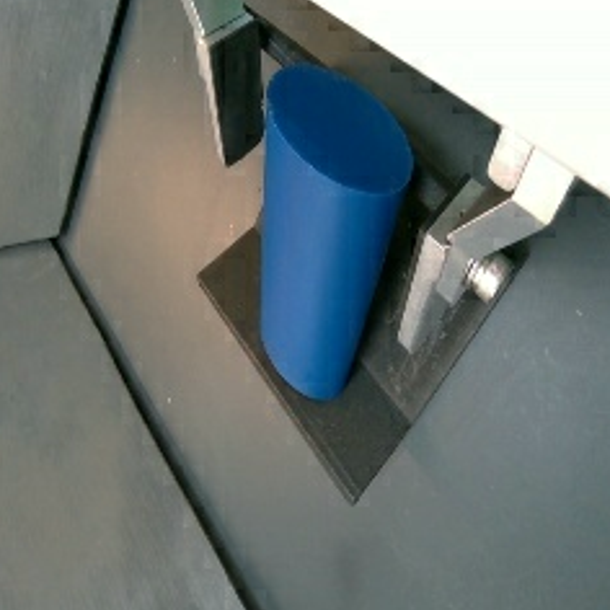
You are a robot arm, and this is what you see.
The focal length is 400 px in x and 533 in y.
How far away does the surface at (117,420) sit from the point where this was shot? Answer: The surface at (117,420) sits about 30.1 centimeters away.
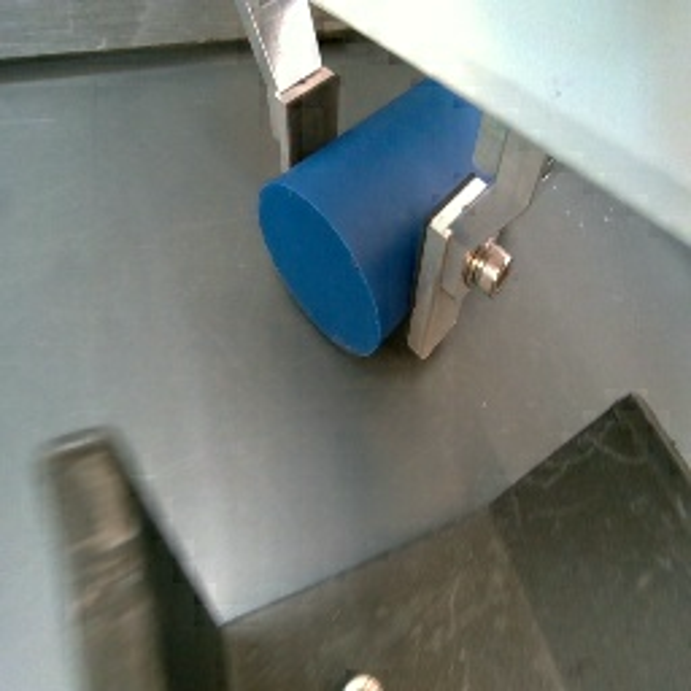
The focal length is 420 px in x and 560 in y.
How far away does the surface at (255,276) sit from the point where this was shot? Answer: The surface at (255,276) sits about 15.3 centimeters away.
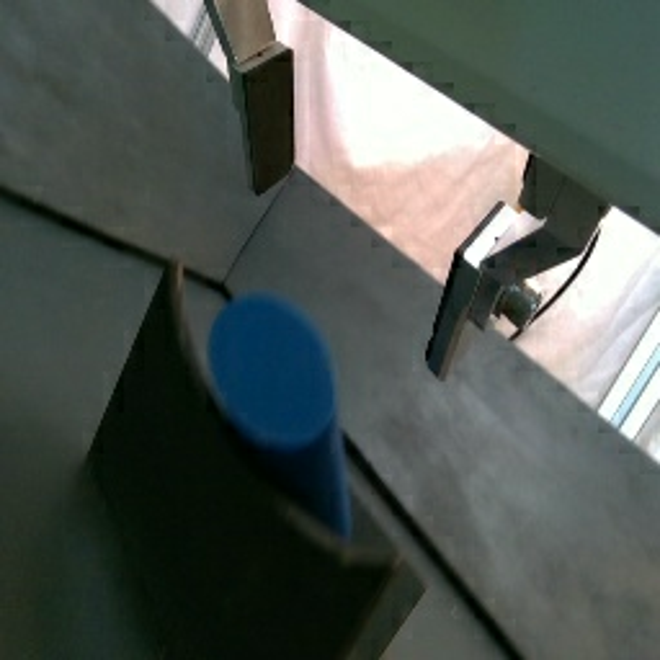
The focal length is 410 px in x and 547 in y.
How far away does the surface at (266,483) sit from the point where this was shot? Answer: The surface at (266,483) sits about 12.4 centimeters away.
